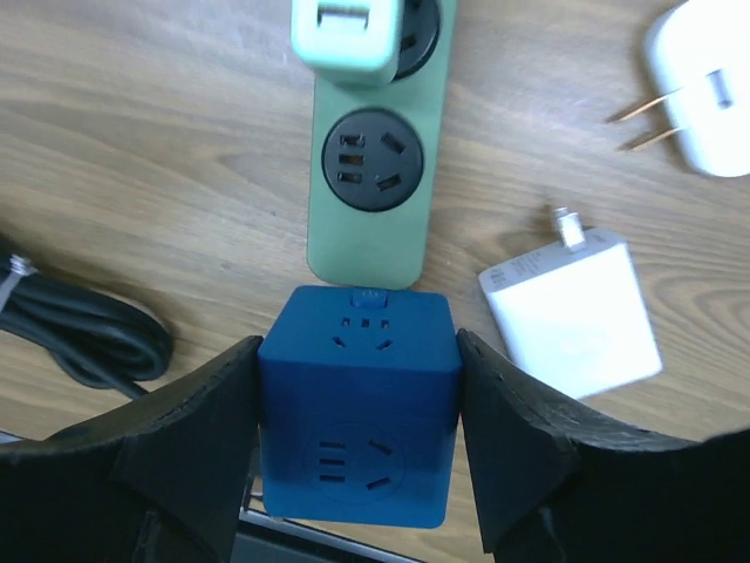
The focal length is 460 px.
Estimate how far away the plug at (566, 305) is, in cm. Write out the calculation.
Real span ~ 6.3 cm
Opposite edges: (547, 245), (594, 393)
Span in the image = sqrt((594 - 547)**2 + (393 - 245)**2) = 155 px
Distance from the camera = focal length * real span / span in the image = 460 * 6.3 / 155 = 18.7 cm
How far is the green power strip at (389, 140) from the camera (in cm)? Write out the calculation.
Real span ~ 4.5 cm
Opposite edges: (313, 131), (438, 147)
Span in the image = sqrt((438 - 313)**2 + (147 - 131)**2) = 126 px
Distance from the camera = focal length * real span / span in the image = 460 * 4.5 / 126 = 16.4 cm
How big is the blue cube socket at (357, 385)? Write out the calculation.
Real span ~ 7.4 cm
Opposite edges: (348, 521), (365, 289)
Span in the image = sqrt((365 - 348)**2 + (521 - 289)**2) = 233 px
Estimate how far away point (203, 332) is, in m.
0.226
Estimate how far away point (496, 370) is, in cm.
11.0
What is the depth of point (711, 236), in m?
0.193
